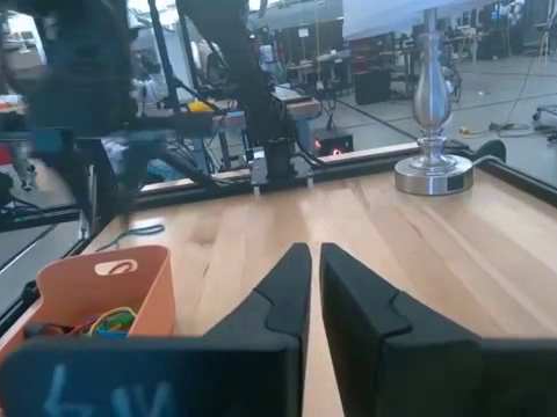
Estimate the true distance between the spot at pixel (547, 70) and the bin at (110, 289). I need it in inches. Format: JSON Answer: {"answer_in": 191.5}
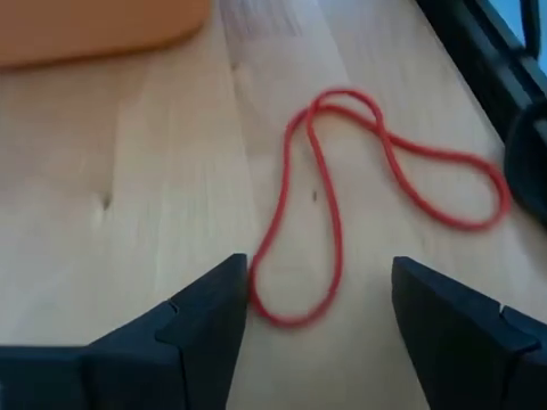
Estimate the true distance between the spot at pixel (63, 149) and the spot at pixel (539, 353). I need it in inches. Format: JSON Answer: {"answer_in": 5.5}
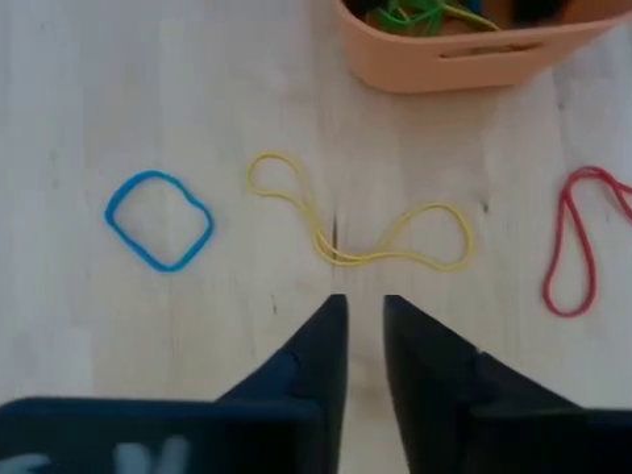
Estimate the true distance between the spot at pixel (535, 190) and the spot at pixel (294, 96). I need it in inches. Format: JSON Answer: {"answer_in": 5.9}
